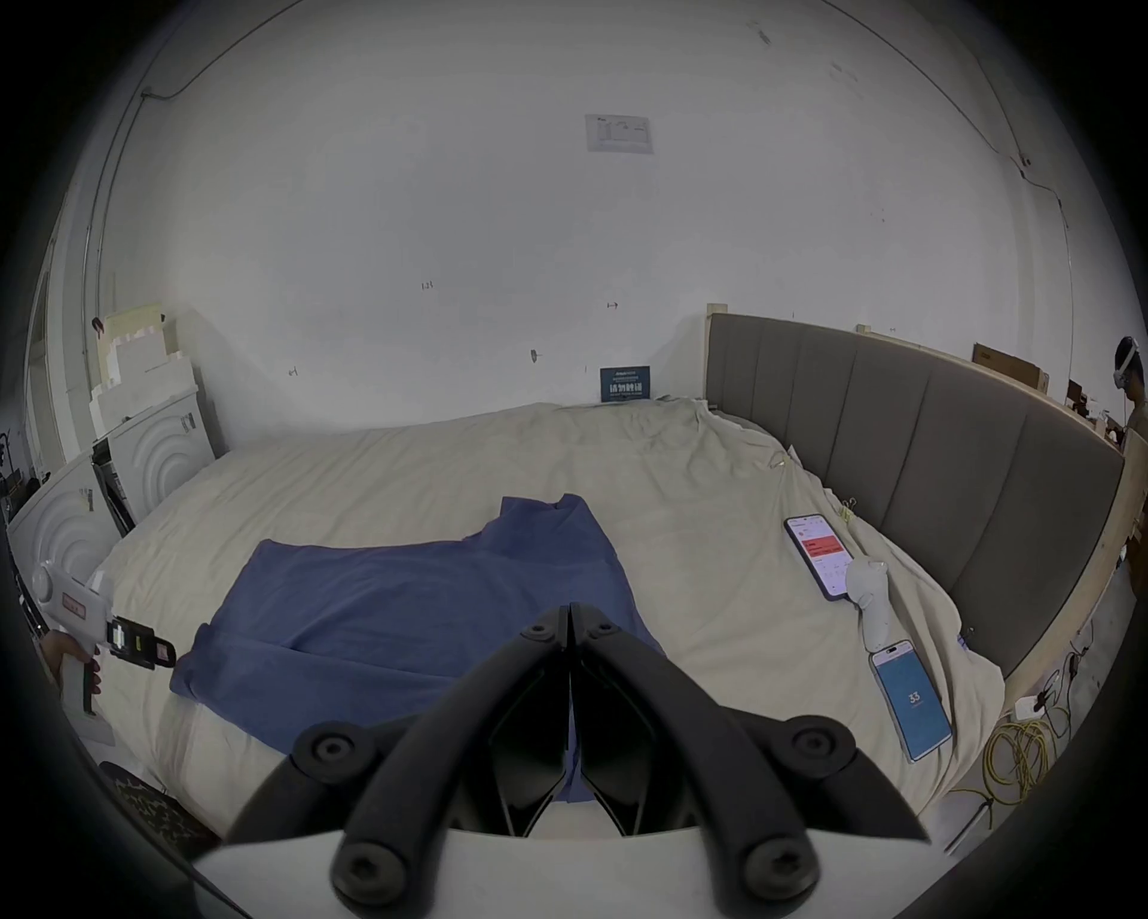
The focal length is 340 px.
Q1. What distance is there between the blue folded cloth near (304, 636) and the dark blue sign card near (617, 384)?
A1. 43.7 in

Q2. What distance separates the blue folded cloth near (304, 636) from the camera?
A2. 12.3 in

